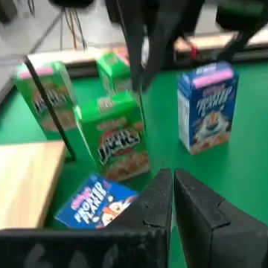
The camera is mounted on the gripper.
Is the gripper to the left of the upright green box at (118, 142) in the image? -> Nope.
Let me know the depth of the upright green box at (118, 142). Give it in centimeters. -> 30.2 cm, roughly.
